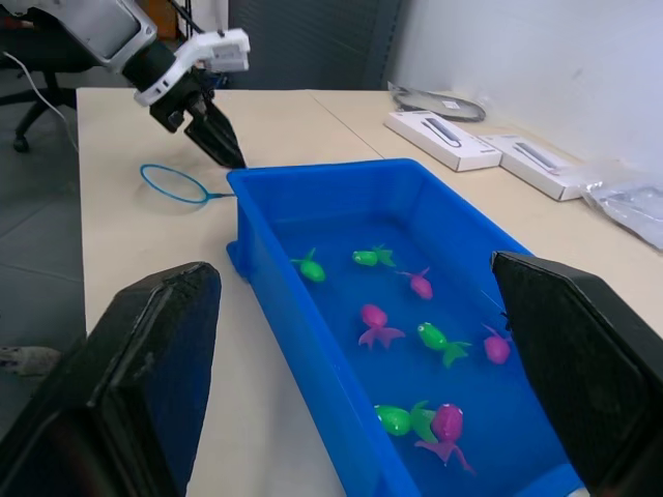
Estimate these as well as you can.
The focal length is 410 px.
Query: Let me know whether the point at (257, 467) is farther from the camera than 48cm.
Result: No.
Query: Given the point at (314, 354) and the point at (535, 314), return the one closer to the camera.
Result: point at (535, 314)
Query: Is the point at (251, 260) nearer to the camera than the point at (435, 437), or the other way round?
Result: point at (435, 437)
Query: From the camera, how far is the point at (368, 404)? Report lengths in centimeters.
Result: 18.9
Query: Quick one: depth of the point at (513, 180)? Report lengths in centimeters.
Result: 62.9
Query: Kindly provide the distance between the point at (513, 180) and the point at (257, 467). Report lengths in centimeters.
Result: 56.7
